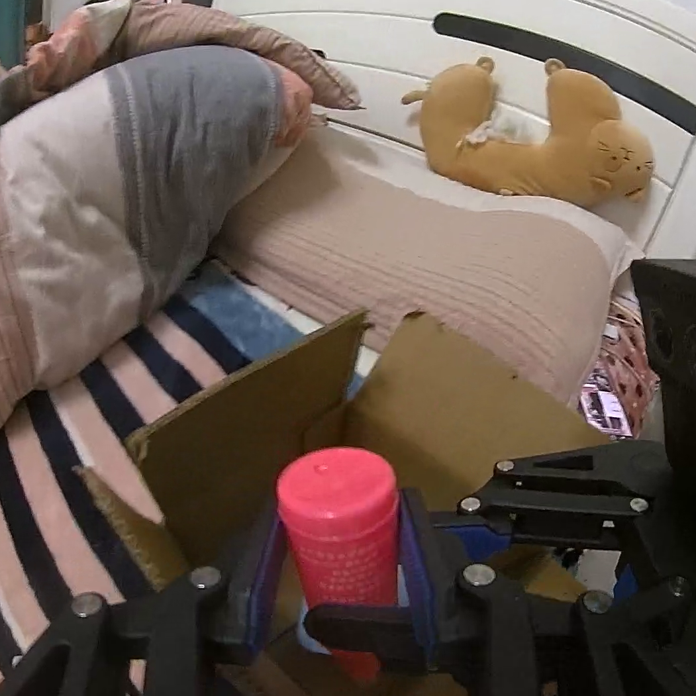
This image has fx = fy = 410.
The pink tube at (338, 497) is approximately 2.9 cm in width.
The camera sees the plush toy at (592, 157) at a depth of 44.2 cm.
